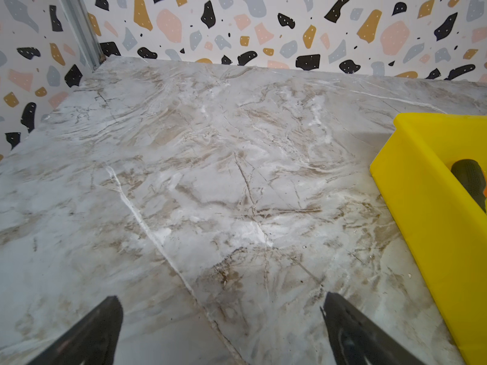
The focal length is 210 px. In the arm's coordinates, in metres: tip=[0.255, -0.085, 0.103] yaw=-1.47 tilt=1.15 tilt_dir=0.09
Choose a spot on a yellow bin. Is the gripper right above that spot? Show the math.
Yellow bin: at (464, 246)
Going straight down, the gripper lands at: (217, 335)
Gap right in the picture: about 0.193 m
Gap up in the picture: about 0.049 m
Picture right, in the arm's axes = (cos(yaw), sin(yaw)) = (cos(-1.47), sin(-1.47)) = (0.101, -0.995)
Picture up, in the arm's axes = (-sin(yaw), cos(yaw)) = (0.995, 0.101)
Move = gap right * picture right + gap up * picture up = 0.193 * (0.101, -0.995) + 0.049 * (0.995, 0.101) = (0.068, -0.187) m
Target = tip + move = (0.255, -0.085) + (0.068, -0.187) = (0.323, -0.272) m
Length of the move = sqrt(0.068^2 + (-0.187)^2) = 0.199 m
Lined up (within 0.02 m)? 0.199 >= 0.02, so no
